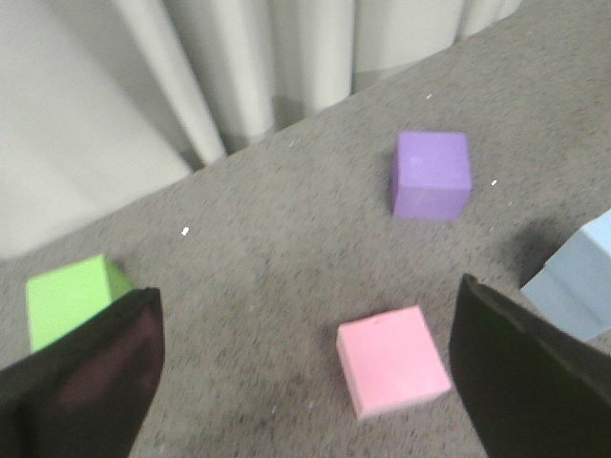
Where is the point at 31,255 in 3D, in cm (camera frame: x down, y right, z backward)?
(4.4, -25.6, -44.1)

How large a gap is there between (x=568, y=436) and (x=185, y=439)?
1.147ft

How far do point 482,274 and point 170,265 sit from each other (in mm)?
283

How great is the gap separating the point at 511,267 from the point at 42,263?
0.427m

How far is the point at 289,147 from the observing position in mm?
496

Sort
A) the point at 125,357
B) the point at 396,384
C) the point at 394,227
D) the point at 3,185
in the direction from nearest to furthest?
the point at 125,357 < the point at 396,384 < the point at 3,185 < the point at 394,227

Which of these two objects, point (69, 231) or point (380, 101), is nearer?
point (69, 231)

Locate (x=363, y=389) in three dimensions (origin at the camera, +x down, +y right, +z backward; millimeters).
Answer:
(123, 38, -317)

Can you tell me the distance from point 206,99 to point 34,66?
17.1 centimetres

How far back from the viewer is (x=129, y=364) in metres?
0.089

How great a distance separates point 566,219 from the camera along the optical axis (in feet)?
1.451

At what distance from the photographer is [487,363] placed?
93 mm

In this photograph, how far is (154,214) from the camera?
0.462 metres

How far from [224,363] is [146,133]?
21.2cm

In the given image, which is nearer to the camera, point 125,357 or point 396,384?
point 125,357

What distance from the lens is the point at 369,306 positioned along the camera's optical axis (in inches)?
15.99

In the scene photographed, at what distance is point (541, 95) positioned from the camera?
1.701ft

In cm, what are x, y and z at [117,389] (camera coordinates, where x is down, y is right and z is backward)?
(3.3, -3.4, -8.5)

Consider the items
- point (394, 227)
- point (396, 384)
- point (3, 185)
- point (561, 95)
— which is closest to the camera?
point (396, 384)

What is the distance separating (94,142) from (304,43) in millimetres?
220

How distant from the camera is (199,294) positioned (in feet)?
1.376

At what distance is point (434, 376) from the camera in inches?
12.60

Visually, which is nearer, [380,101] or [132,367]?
[132,367]
